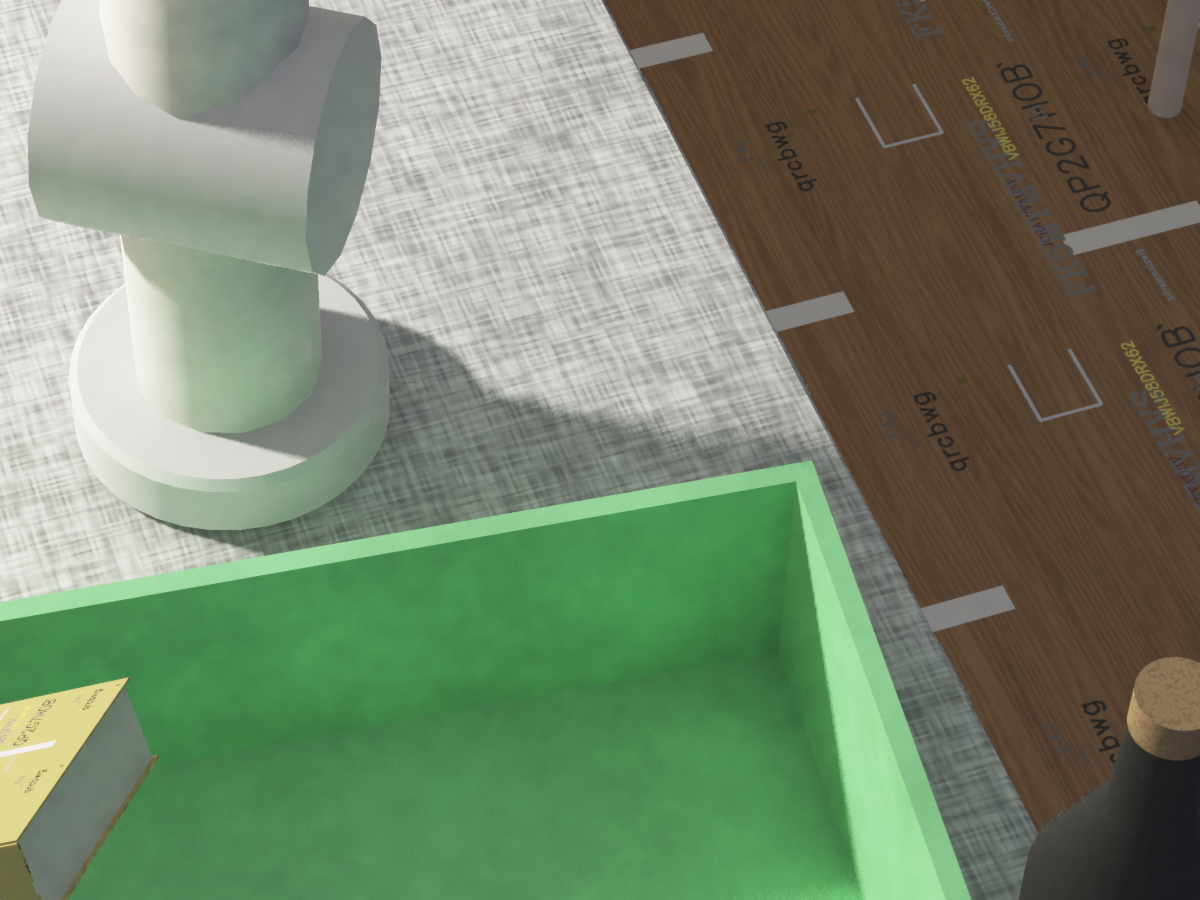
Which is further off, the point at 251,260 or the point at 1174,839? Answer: the point at 251,260
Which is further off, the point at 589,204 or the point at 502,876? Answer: the point at 589,204
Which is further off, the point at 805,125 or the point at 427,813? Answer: the point at 805,125
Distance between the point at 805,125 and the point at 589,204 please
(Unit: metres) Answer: around 1.29m
